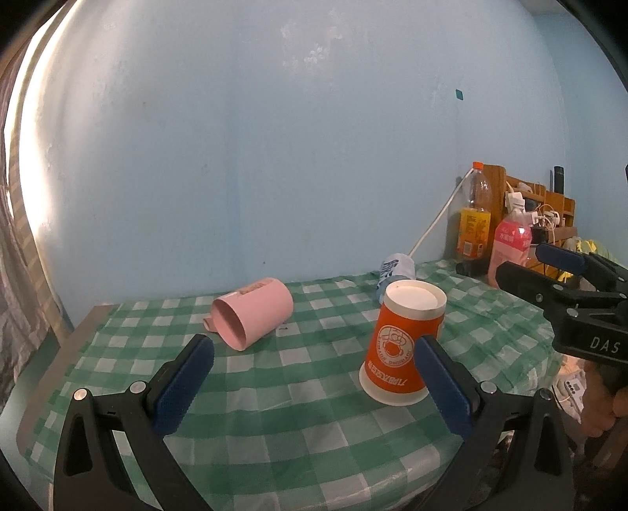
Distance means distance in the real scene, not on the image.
Distance, the spot at pixel column 409, row 198 to the spot at pixel column 487, row 357? No need to be exact. -> 378 millimeters
Is the spot at pixel column 132, row 130 further away from the camera than the spot at pixel column 409, row 198? -> no
How far does the spot at pixel column 487, row 357 lie from the point of view of this shot? No need to be exact. -> 237 millimeters
How far apart are the spot at pixel column 282, row 199 and the spot at pixel column 132, row 130 in real space, point to point? No need to be exact. -> 327 millimeters
whats closer to the camera the spot at pixel column 407, row 197 or the spot at pixel column 282, row 199 -> the spot at pixel column 282, row 199
Tell me the distance between the spot at pixel column 316, row 140 and the spot at pixel column 407, row 197. No need to be exact. -> 240 millimeters
From the viewpoint of this shot, is the spot at pixel column 156, row 223 under 600 millimeters away? -> yes
Check: the spot at pixel column 316, row 140 nearer than 200 millimeters to camera? -> no
